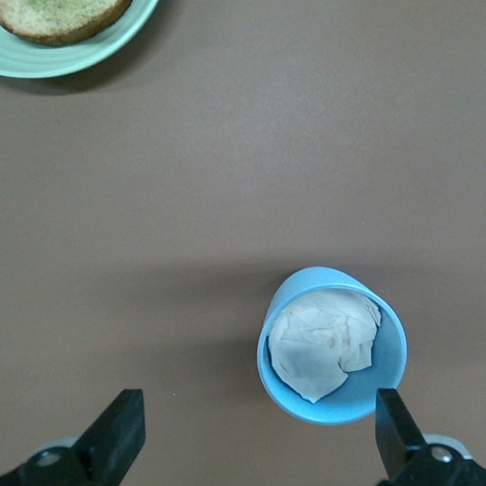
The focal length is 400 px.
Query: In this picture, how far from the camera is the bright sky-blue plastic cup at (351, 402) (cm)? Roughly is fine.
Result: 23
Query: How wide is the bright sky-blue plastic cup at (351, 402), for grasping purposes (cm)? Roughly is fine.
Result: 8
